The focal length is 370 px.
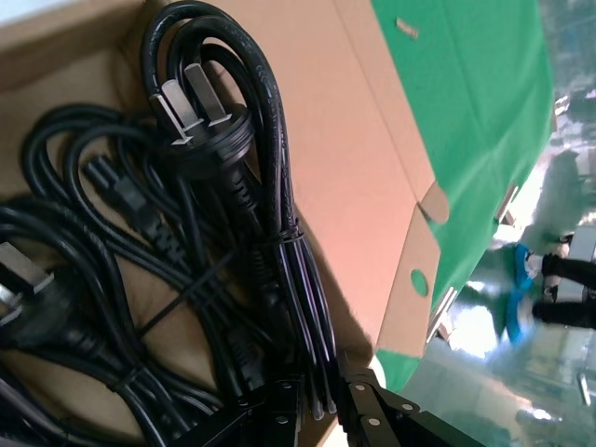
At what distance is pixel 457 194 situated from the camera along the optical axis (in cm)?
43.3

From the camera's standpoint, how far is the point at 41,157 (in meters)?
0.16

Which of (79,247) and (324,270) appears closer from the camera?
(79,247)

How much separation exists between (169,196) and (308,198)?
0.08 metres

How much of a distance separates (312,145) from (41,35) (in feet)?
0.47

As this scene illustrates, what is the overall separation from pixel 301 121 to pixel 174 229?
9.9 cm

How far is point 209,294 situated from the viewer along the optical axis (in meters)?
0.21

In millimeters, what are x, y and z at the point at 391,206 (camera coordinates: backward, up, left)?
(-316, 17, -79)

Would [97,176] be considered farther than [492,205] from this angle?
No

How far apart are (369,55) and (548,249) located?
3.49 metres

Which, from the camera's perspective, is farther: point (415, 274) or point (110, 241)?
point (415, 274)

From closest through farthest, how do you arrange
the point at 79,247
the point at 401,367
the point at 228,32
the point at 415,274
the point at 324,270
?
1. the point at 228,32
2. the point at 79,247
3. the point at 324,270
4. the point at 415,274
5. the point at 401,367

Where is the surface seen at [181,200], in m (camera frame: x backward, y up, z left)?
(-0.193, 0.013, 0.063)

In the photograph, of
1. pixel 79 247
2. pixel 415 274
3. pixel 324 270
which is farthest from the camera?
pixel 415 274

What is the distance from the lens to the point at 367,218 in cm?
27.5

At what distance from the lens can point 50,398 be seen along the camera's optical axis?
0.17 m

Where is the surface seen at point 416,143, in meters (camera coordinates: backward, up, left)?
(-0.369, 0.083, -0.118)

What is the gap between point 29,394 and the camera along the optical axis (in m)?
0.15

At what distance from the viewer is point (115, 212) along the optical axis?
18.4 centimetres

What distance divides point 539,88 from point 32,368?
0.71 metres

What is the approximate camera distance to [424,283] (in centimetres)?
32.5

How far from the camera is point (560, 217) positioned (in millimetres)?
3283

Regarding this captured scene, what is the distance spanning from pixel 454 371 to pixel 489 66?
2.12 metres
